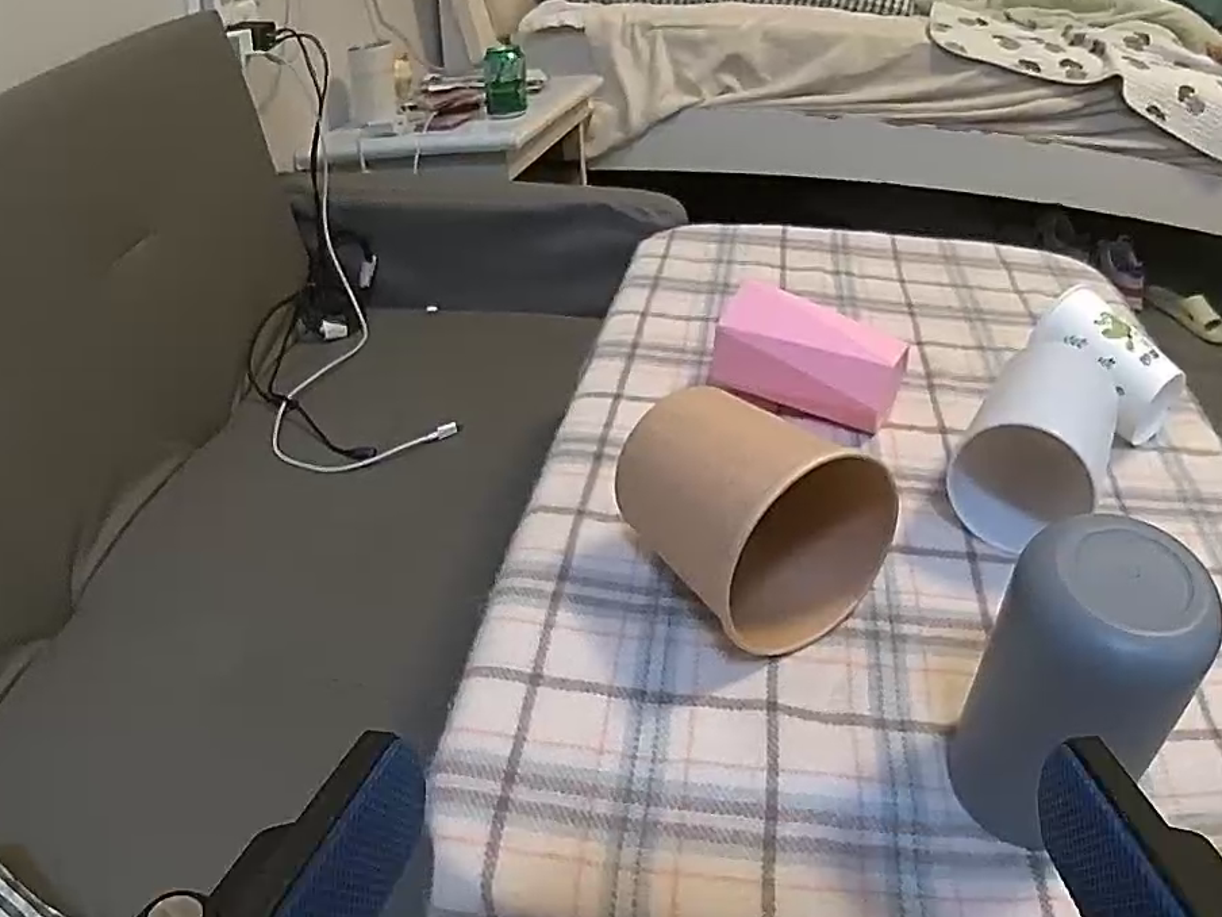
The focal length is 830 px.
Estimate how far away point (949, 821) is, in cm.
27.1
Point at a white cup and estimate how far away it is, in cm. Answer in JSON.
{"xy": [1033, 459], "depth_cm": 36.5}
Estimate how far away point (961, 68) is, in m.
1.433
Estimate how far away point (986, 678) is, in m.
0.252
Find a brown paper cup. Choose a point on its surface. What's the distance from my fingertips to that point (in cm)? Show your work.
Where the fingertips would meet: pixel (727, 731), depth ≈ 13.1 cm
Brown paper cup: pixel (800, 568), depth ≈ 36.2 cm
Ahead = object depth - fingertip depth = 36.2 - 13.1 = 23.1 cm
Right of the fingertips ≈ 3.2 cm
Down from the fingertips ≈ -1.1 cm
Distance = sqrt(ahead^2 + right^2 + down^2) = sqrt(23.1^2 + 3.2^2 + (-1.1)^2) = 23.3 cm
